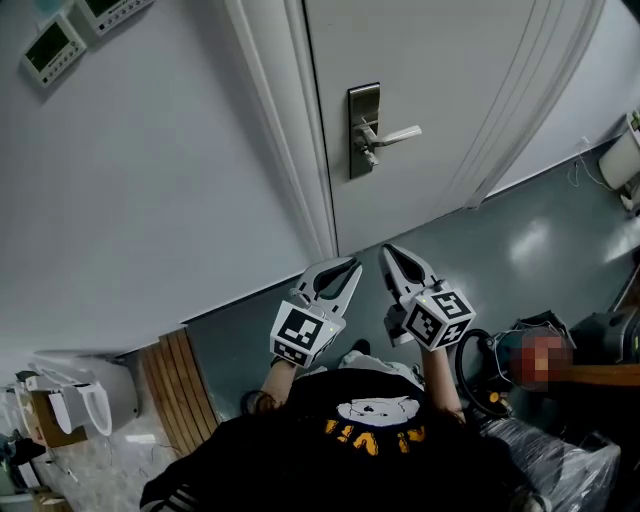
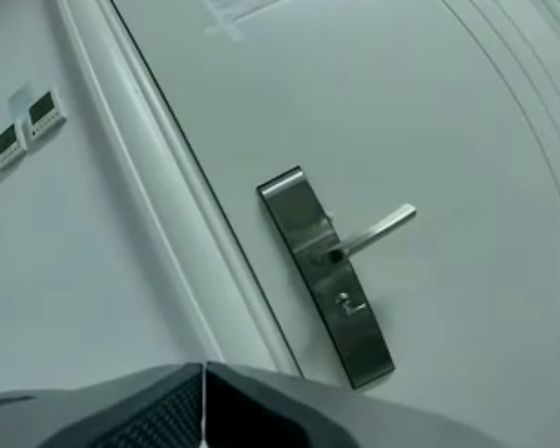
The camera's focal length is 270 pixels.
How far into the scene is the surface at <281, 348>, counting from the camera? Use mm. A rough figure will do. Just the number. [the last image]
384
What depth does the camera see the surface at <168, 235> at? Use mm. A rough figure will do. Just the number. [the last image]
369
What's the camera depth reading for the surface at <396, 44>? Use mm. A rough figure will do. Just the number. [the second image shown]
428
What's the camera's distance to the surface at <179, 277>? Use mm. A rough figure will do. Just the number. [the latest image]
360
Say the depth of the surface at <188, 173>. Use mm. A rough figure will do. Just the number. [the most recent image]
393
